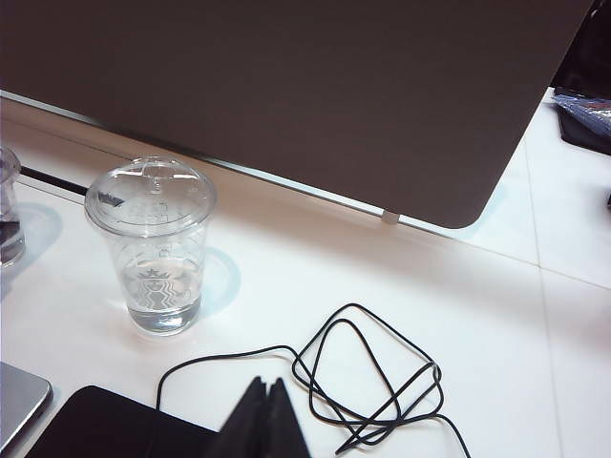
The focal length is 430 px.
**Sideways move to line up with the cup at (x=151, y=205), please. Measure in mm. Positive means right.**
-117

**Moving forward 500 millimeters along where it's aimed, does the hand stay short of the cup at (x=151, y=205)?**
No.

